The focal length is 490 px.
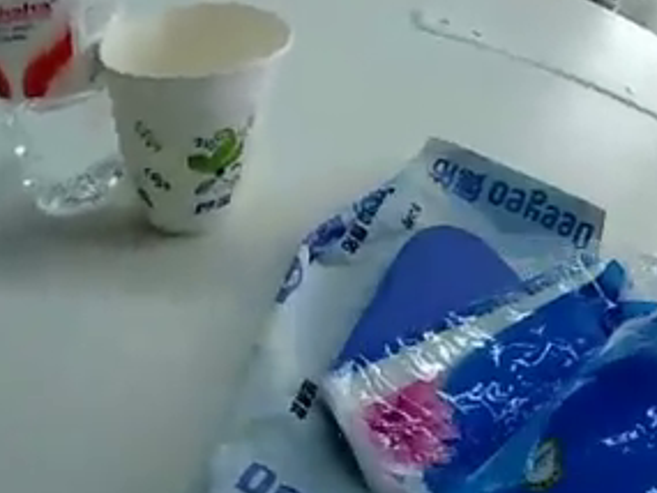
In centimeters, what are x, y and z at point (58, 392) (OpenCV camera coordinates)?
(-10.0, 4.5, 15.1)

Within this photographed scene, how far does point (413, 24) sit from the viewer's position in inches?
17.10

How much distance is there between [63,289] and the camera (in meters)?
0.18

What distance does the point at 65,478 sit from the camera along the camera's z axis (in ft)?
0.43

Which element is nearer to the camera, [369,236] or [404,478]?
[404,478]

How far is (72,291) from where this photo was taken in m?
0.18

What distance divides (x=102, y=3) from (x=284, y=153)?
0.430 feet

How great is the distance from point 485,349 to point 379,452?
47mm

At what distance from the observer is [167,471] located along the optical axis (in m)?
0.14

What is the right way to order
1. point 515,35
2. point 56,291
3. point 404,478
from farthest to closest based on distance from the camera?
1. point 515,35
2. point 56,291
3. point 404,478

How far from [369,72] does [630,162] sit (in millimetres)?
221

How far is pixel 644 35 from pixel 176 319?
3.495 ft

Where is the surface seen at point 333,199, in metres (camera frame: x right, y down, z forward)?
(0.002, -0.023, 0.236)

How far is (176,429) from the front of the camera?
5.89 inches

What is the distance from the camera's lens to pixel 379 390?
13.7 cm

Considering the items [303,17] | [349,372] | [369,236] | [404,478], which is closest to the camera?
[404,478]

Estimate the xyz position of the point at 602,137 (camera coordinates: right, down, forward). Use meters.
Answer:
(0.224, -0.104, 0.361)

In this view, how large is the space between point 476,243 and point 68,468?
189 mm

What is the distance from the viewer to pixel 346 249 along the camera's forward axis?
0.21 m

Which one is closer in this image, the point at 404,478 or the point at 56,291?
the point at 404,478

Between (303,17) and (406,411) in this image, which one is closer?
(406,411)

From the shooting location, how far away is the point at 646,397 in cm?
12.1

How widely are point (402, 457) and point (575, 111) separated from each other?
371mm
